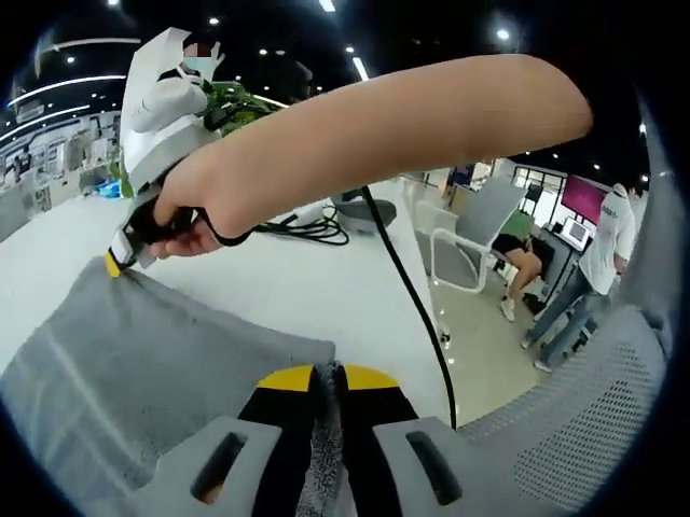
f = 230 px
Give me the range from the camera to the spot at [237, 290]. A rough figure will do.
roughly 24 cm
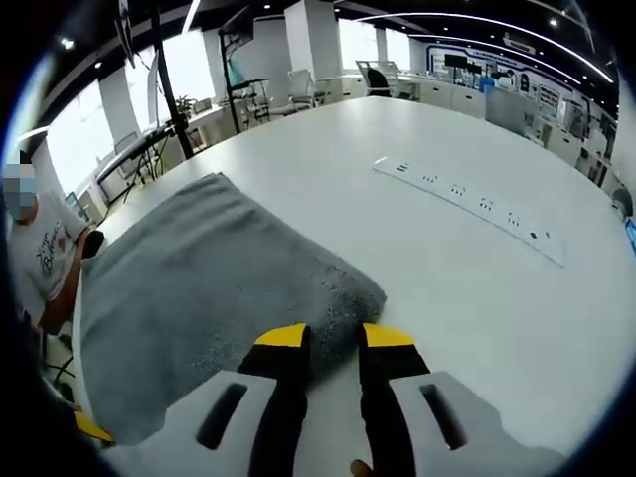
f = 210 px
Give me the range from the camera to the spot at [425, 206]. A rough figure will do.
roughly 21 cm
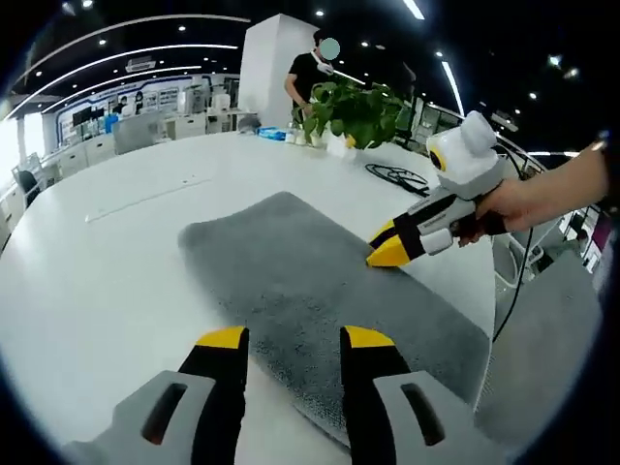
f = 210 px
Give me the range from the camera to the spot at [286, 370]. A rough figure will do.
roughly 13 cm
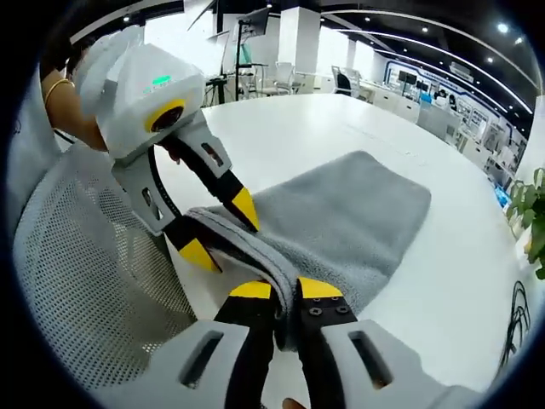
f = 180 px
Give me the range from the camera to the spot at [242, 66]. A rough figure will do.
roughly 153 cm
